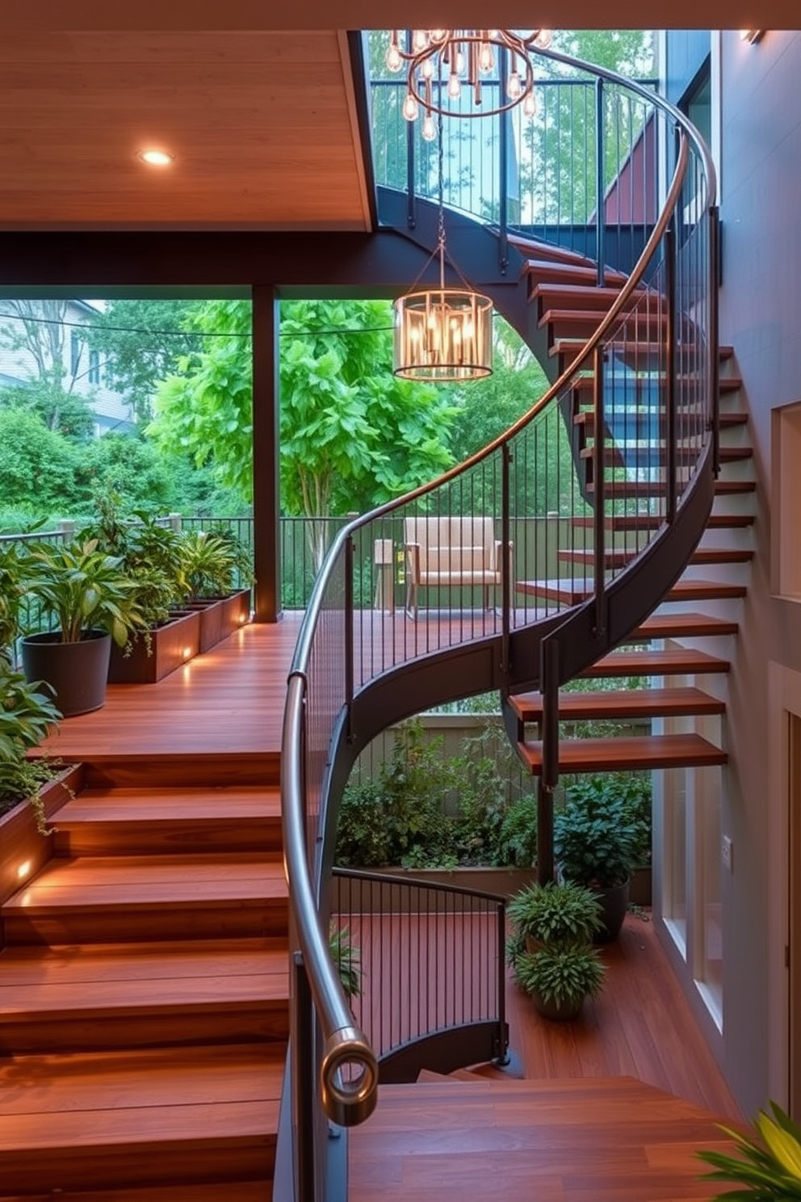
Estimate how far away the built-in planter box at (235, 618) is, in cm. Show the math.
Opposite edges: (249, 590), (220, 640)
True size ≈ 45.2 cm
Size in pixels = √((249 − 220)² + (640 − 590)²) = 58 px
Focal length ≈ 840 px
Distance from the camera = focal length × true size ÷ size in pixels = 840 × 45.2 ÷ 58 = 654.6 cm
